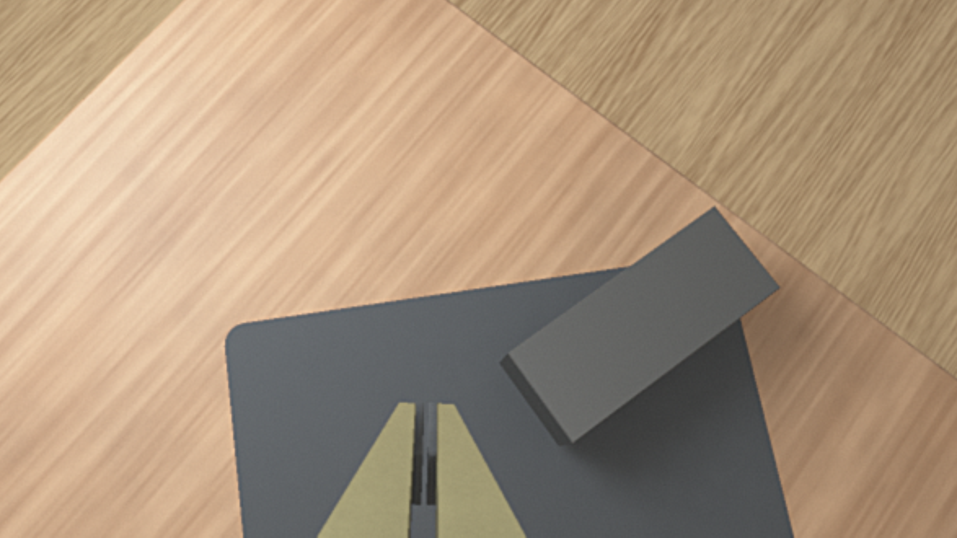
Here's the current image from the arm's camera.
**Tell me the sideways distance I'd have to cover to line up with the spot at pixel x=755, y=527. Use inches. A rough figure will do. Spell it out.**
right by five inches

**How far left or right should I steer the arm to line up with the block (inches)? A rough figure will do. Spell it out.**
right by three inches

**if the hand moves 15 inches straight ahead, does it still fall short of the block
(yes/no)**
no

